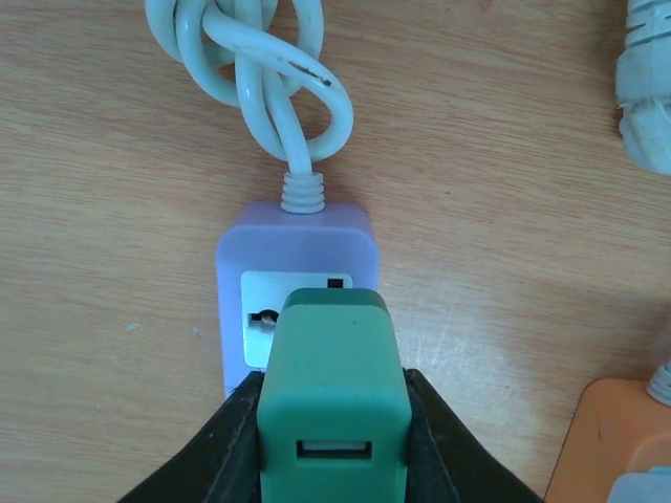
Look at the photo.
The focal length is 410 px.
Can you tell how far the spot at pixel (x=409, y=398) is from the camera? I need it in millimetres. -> Somewhere near 80 mm.
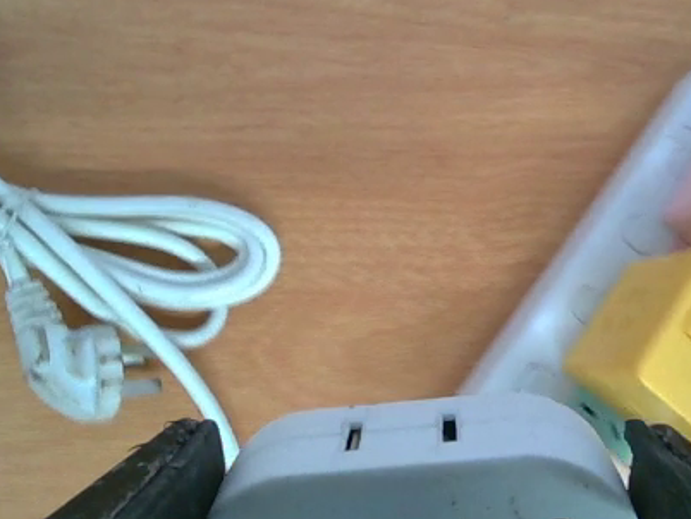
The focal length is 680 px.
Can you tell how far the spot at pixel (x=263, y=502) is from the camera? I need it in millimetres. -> Somewhere near 83 mm.
